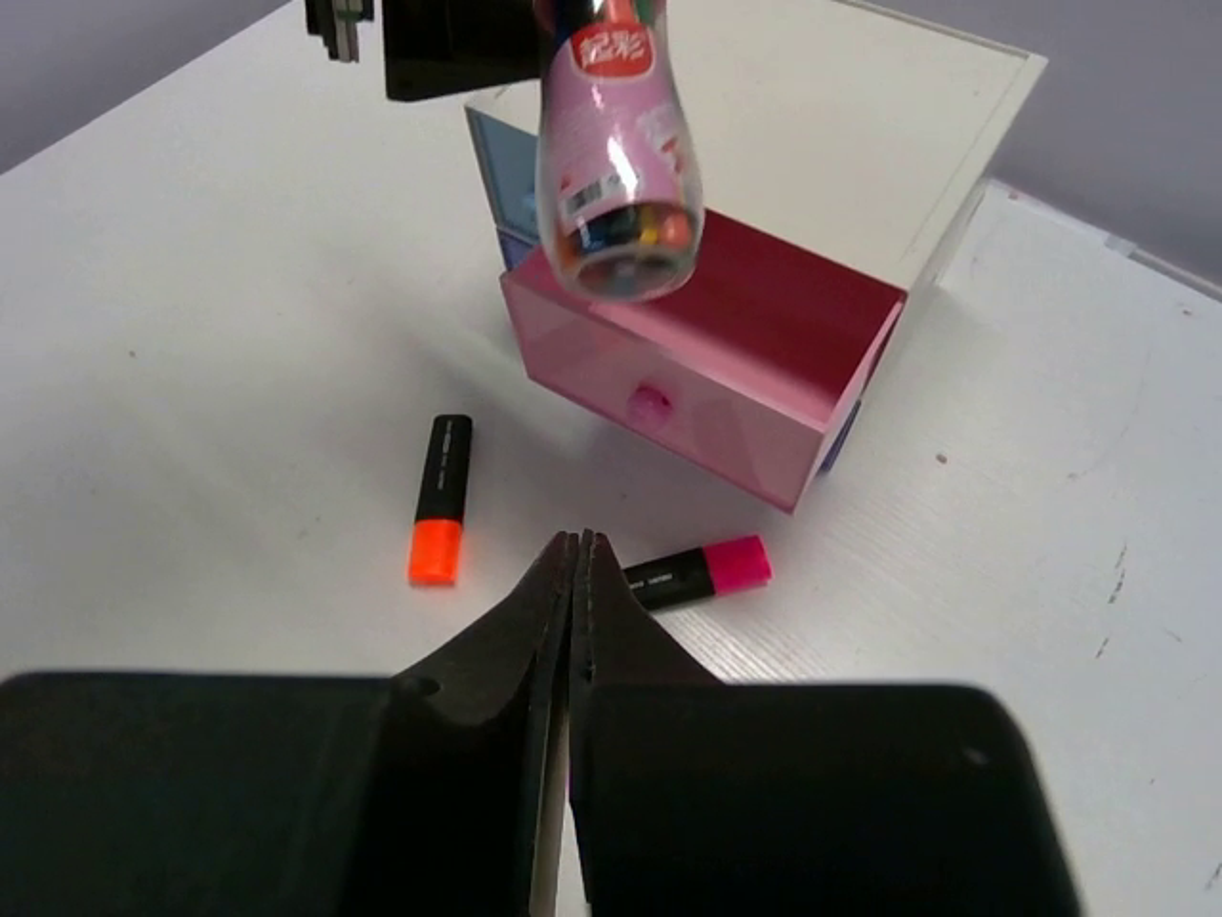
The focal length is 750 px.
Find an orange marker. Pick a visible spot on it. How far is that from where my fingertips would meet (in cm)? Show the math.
Where the fingertips would meet: pixel (579, 553), depth: about 14.9 cm
Orange marker: pixel (447, 463), depth: about 43.7 cm
Ahead = object depth - fingertip depth = 43.7 - 14.9 = 28.8 cm
Right of the fingertips: about -8.9 cm
Down from the fingertips: about -2.0 cm
Straight-line distance = sqrt(ahead^2 + right^2 + down^2) = sqrt(28.8^2 + (-8.9)^2 + (-2.0)^2) = 30.2 cm
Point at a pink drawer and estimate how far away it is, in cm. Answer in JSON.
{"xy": [753, 396], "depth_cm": 27.9}
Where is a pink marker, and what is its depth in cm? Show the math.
Position in the image: (736, 564)
Opposite edges: (693, 549), (704, 599)
Apparent span = sqrt((704 - 693)^2 + (599 - 549)^2) = 51 px
Actual span: about 2.7 cm
Distance from the camera = focal length * actual span / apparent span = 750 * 2.7 / 51 = 39.7 cm
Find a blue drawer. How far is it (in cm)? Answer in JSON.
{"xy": [506, 148], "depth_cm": 37.3}
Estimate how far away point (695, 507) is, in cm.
43.1
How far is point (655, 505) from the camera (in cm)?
43.3
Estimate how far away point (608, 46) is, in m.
0.212
